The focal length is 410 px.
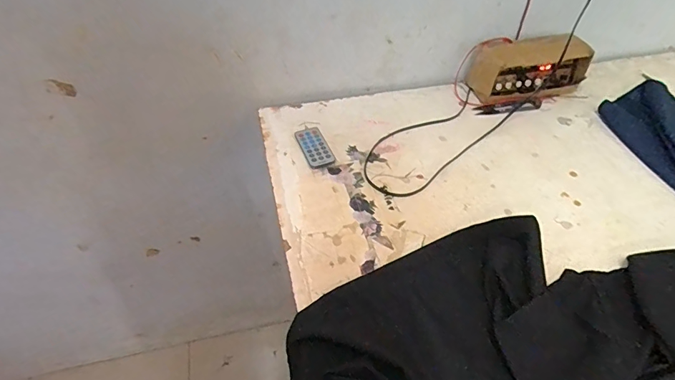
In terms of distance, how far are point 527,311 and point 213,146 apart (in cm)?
56.3

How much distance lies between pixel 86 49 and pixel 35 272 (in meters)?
0.557

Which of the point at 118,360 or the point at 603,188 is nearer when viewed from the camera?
the point at 603,188

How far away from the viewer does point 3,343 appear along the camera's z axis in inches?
38.55

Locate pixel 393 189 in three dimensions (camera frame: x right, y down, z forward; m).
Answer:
(0.077, -0.001, 0.567)

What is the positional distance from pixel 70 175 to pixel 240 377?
0.687 m

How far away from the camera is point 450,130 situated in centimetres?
64.6

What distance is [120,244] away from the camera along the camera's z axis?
2.732 ft

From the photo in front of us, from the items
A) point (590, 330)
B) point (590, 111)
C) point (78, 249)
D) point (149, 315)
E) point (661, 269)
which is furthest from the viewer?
point (149, 315)

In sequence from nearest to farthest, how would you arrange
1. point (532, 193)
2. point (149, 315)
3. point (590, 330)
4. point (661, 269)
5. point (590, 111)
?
point (590, 330) < point (661, 269) < point (532, 193) < point (590, 111) < point (149, 315)

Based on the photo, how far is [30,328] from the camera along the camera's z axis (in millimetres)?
973

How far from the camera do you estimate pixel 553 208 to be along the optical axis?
1.785 feet

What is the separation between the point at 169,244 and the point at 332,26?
553mm

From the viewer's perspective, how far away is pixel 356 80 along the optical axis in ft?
2.287

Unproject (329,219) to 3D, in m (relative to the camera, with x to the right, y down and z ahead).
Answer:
(-0.010, 0.038, 0.529)

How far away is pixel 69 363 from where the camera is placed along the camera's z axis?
3.570 ft

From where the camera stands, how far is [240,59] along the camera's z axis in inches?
24.76

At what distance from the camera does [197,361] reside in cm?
113.1

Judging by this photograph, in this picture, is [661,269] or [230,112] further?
[230,112]

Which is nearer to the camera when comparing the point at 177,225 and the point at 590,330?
the point at 590,330

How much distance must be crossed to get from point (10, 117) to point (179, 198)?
296 mm

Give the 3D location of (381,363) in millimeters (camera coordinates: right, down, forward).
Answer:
(40, 161, 380)

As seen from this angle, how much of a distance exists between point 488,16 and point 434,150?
0.256 meters
